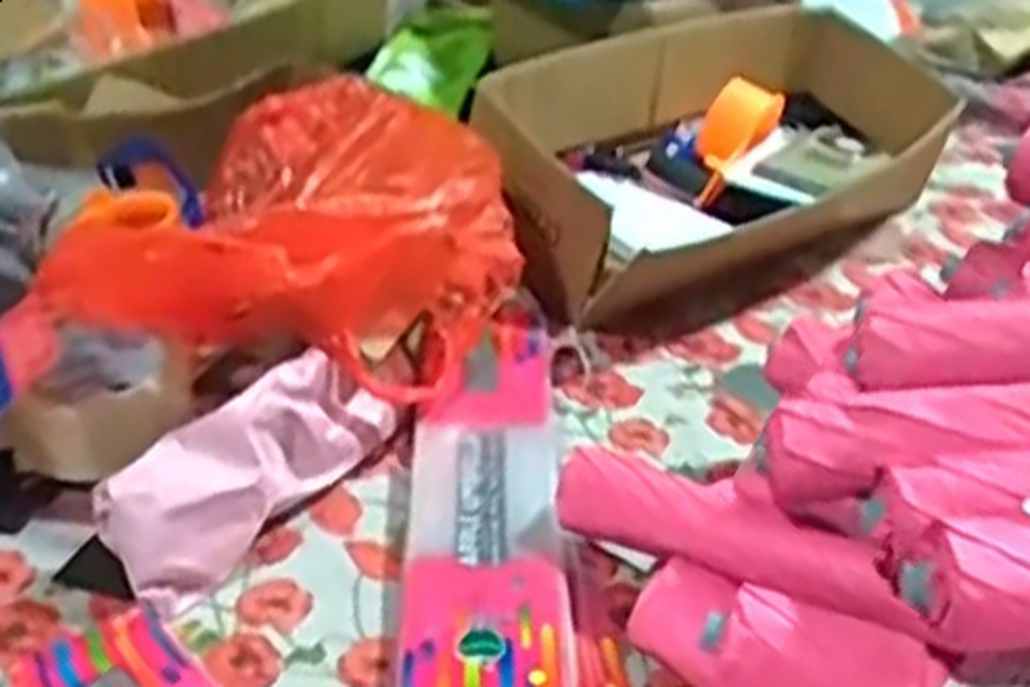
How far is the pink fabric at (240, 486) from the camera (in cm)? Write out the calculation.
Endpoints: (135, 597), (392, 405)
True size ≈ 17.8 cm
Size in the image = sqrt((392 - 135)^2 + (597 - 405)^2) = 321 px
Focal length ≈ 1330 px
Depth = focal length * true size / size in the image = 1330 * 17.8 / 321 = 73.8 cm
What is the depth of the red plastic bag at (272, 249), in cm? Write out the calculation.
Endpoints: (103, 194), (511, 295)
True size ≈ 26.4 cm
Size in the image = sqrt((511 - 103)^2 + (295 - 194)^2) = 420 px
Depth = focal length * true size / size in the image = 1330 * 26.4 / 420 = 83.6 cm
